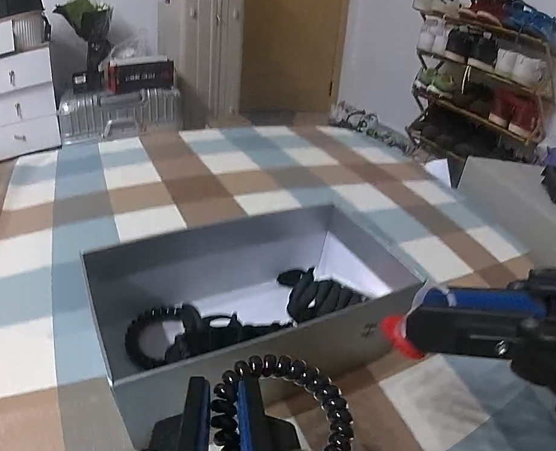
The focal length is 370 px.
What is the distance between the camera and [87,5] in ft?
4.271

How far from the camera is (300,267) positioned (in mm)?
289

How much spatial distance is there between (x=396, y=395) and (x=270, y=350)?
0.354 feet

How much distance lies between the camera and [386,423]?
7.54 inches

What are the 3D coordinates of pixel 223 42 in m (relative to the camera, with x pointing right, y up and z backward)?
(-0.206, 0.822, -1.491)

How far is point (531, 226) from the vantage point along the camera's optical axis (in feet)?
1.442

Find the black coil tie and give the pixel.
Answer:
(323, 396)

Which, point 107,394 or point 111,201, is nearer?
point 107,394

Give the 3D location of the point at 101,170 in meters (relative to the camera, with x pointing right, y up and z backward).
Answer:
(-0.222, 0.078, -0.434)

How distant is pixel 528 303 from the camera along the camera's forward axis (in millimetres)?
125

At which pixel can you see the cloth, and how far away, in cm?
(30, 272), 25.7 cm

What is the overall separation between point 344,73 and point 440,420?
8.215 feet

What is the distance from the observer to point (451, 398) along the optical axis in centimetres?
21.2

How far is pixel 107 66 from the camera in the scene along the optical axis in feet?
4.042

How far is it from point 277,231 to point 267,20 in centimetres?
214.5

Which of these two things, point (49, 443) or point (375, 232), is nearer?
point (49, 443)

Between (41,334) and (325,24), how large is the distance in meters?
2.471

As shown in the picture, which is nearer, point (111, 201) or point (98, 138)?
point (111, 201)

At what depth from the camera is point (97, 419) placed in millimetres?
164
